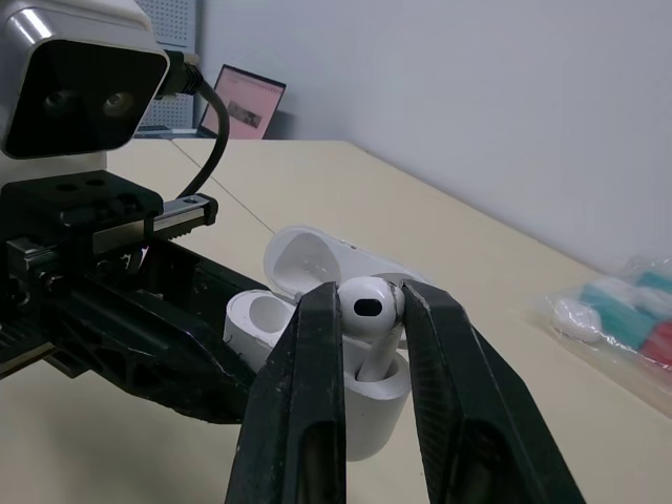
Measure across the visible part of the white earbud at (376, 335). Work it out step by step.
True size ~ 2.5 cm
Edge pixels: (369, 277), (382, 378)
Size in the image = sqrt((382 - 369)**2 + (378 - 277)**2) = 102 px
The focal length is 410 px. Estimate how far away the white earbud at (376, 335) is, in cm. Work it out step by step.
Distance from the camera = focal length * true size / size in the image = 410 * 2.5 / 102 = 10.0 cm
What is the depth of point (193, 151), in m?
0.64
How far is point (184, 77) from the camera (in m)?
0.14
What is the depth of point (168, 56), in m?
0.12
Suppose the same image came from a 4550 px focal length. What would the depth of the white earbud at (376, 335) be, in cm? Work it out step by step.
Distance from the camera = focal length * true size / size in the image = 4550 * 2.5 / 102 = 111.5 cm
